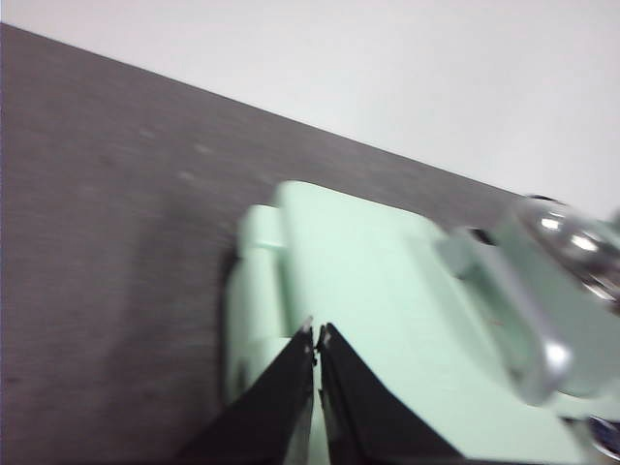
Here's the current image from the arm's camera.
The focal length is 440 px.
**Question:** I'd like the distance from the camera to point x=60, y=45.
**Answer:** 23.4 in

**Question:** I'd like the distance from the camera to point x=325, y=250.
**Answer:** 11.8 in

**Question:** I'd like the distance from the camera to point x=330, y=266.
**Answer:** 11.3 in

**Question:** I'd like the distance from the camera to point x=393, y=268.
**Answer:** 12.5 in

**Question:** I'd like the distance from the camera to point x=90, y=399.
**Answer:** 9.8 in

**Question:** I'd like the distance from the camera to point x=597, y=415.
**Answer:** 13.1 in

